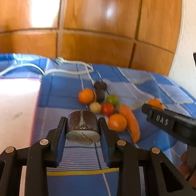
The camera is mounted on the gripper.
Exceeds 7 centimetres in width: the dark brown cut-faced cylinder seen at 82,128?
A) Yes
B) No
-> B
